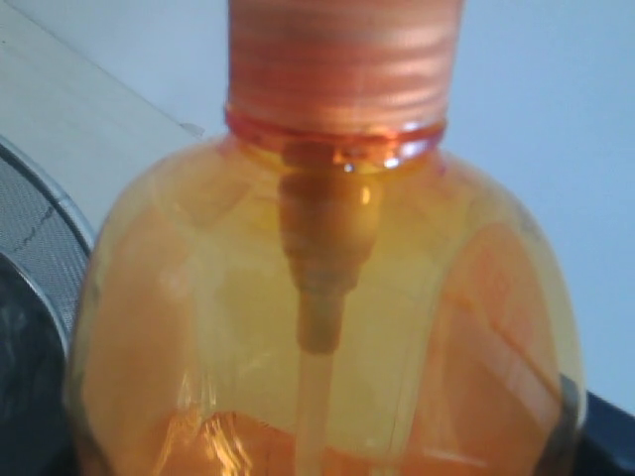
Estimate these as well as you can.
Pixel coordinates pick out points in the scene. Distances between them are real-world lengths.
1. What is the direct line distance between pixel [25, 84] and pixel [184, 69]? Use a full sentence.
distance from pixel [25, 84] to pixel [184, 69] is roughly 115mm
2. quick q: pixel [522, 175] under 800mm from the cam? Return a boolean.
true
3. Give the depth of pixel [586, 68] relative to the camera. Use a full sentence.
Measured from the camera, pixel [586, 68] is 348mm away.
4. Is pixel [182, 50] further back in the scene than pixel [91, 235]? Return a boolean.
true
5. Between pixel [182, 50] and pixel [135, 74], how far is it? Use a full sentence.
The vector from pixel [135, 74] to pixel [182, 50] has a length of 50mm.
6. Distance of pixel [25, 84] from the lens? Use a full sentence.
The range from the camera to pixel [25, 84] is 353mm.
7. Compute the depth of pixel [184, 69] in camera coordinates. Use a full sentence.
From where the picture was taken, pixel [184, 69] is about 405mm away.
